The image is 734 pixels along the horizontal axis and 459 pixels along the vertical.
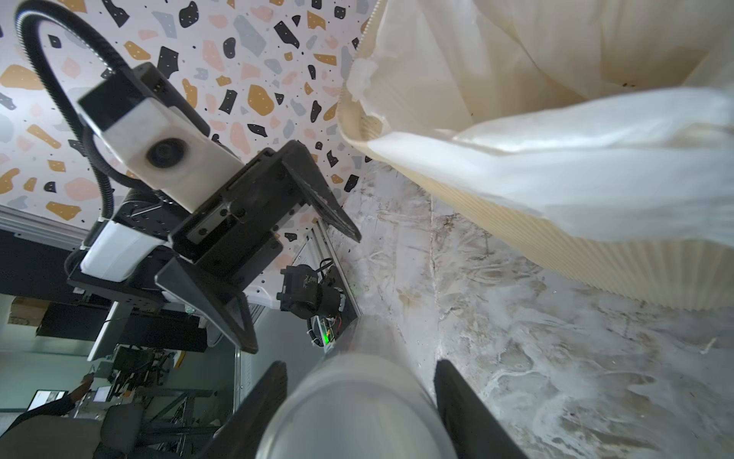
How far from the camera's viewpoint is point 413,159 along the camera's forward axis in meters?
0.114

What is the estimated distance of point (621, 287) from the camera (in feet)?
0.760

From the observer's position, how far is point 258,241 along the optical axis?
0.216 meters

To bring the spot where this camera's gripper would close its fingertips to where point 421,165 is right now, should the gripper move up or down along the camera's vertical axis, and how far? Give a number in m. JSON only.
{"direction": "up", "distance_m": 0.076}

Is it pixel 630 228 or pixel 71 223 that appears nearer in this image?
pixel 630 228

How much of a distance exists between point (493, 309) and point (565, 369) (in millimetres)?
91

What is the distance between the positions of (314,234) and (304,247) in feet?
0.181

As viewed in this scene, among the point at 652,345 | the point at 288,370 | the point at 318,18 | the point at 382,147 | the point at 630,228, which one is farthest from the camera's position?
the point at 288,370

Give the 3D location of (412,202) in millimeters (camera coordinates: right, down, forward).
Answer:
(106, -49, 534)

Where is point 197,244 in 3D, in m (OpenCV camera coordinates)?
(-0.122, 0.012, 0.191)

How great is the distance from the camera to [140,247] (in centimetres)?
37.5

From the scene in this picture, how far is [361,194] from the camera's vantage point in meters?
0.690

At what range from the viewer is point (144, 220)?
0.319 m

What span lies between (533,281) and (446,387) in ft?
1.005

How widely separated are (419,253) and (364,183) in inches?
11.44

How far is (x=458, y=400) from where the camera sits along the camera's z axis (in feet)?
0.242

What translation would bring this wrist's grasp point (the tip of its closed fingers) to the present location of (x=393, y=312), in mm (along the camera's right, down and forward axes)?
(57, 94, 376)

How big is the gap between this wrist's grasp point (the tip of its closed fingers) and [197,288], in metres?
0.127

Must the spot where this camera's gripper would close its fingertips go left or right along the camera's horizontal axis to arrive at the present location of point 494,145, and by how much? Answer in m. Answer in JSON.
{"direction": "right", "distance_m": 0.040}

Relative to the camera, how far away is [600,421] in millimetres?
242

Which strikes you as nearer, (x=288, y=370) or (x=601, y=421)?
(x=601, y=421)

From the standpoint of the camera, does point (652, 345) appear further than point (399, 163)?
Yes

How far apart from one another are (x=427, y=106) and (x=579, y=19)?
16.4cm

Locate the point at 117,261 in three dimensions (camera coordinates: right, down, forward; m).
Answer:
(-0.354, 0.045, 0.372)

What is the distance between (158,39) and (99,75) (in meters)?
0.133

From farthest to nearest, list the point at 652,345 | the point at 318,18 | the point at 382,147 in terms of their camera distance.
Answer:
the point at 318,18 → the point at 652,345 → the point at 382,147

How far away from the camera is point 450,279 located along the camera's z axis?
40.9cm
